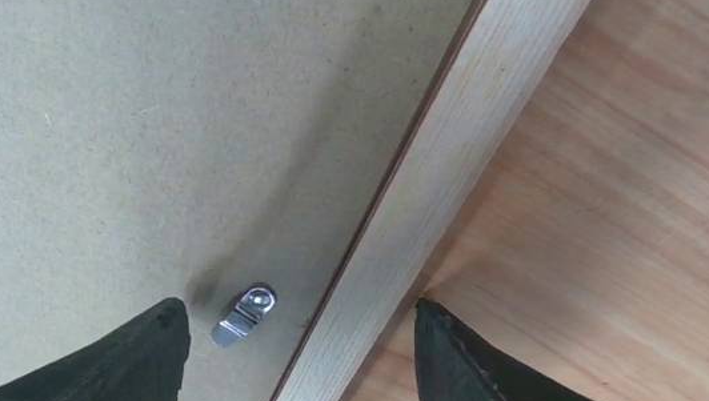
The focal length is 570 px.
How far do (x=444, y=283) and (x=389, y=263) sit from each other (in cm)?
1.5

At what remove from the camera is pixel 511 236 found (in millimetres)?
135

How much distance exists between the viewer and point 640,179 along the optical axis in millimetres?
123

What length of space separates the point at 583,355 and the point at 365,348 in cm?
5.6

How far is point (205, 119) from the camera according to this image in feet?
0.437

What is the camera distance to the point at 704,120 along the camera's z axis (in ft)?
0.379

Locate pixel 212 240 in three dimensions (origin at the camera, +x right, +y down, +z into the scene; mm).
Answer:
(-38, 11, 150)

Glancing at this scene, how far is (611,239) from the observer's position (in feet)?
0.429

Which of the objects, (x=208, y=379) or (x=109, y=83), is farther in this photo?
(x=208, y=379)

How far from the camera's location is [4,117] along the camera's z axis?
0.143 meters

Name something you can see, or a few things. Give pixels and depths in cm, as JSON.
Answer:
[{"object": "metal clip", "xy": [245, 312], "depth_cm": 15.8}]

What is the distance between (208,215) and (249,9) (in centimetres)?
5.3

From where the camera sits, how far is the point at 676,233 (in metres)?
0.128

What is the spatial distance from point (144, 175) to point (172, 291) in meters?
0.037

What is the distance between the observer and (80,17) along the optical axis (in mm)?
127

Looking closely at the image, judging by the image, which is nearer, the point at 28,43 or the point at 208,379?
the point at 28,43

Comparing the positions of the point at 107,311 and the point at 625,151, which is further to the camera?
the point at 107,311

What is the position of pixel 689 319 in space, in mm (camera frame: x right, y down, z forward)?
(79, 28, 137)
